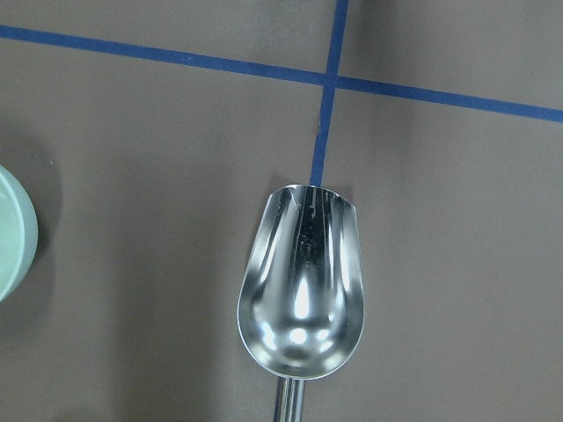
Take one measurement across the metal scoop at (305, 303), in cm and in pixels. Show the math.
Physical size ~ 9.8 cm
Edge pixels: (238, 303), (362, 303)
Apparent size = 362 - 238 = 124 px
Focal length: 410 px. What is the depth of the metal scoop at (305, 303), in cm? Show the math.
Depth = focal length * physical size / apparent size = 410 * 9.8 / 124 = 32.4 cm
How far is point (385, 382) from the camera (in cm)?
35.2
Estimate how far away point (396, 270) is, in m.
0.35
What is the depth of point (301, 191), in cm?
33.3
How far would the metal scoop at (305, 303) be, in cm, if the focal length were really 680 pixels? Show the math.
Depth = focal length * physical size / apparent size = 680 * 9.8 / 124 = 53.7 cm
